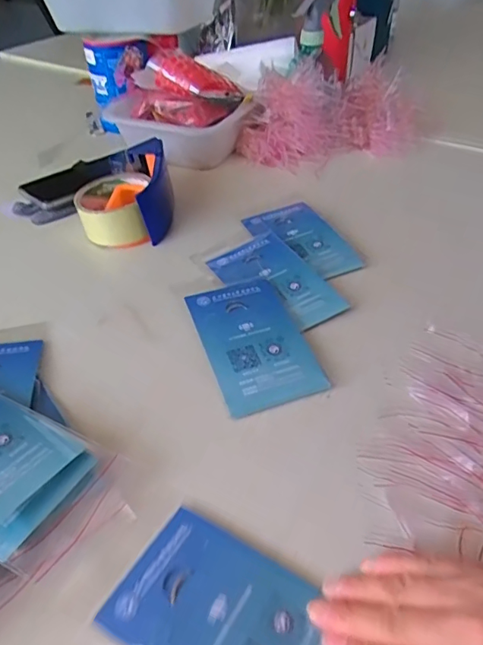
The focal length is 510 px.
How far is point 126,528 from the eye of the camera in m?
0.310

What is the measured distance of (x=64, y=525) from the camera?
12.08 inches

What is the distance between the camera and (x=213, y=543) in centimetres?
30.0

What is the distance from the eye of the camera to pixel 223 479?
336mm

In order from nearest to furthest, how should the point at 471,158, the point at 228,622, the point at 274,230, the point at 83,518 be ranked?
the point at 228,622 < the point at 83,518 < the point at 274,230 < the point at 471,158

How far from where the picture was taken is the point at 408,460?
34.1cm

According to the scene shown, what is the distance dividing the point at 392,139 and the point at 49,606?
64.6cm

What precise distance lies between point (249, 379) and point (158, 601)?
168 mm

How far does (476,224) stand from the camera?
0.768m

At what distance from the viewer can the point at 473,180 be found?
706mm

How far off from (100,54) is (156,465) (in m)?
0.615

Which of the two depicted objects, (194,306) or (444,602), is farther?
(194,306)

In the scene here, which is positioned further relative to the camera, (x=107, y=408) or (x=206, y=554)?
(x=107, y=408)

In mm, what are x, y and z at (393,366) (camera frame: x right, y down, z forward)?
(120, 35, 402)

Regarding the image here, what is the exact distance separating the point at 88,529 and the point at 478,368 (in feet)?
1.001

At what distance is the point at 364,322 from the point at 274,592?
0.232 m

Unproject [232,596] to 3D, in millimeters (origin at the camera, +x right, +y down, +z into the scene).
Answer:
(-5, 150, 278)

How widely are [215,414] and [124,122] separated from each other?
47.3 centimetres

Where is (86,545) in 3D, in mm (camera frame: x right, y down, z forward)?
(-91, 131, 300)

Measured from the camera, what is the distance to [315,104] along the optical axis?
63.4cm

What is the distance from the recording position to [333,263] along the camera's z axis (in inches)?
19.78

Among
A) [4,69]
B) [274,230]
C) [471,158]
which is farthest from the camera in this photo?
[4,69]

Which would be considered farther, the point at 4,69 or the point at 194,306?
the point at 4,69
